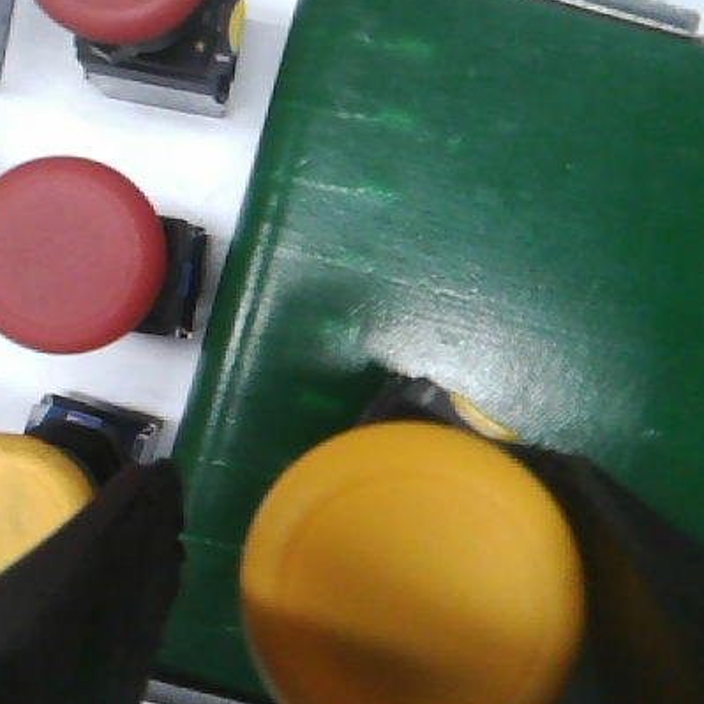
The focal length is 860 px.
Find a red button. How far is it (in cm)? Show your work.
Location: (60, 251)
Opposite edges: (63, 157), (63, 352)
Apparent span = 352 − 157 = 195 px
True span ≈ 3.7 cm
Distance = focal length × true span ÷ apparent span = 860 × 3.7 ÷ 195 = 16.3 cm
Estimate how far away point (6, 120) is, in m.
0.237
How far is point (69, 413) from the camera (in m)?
0.215
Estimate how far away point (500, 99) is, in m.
0.174
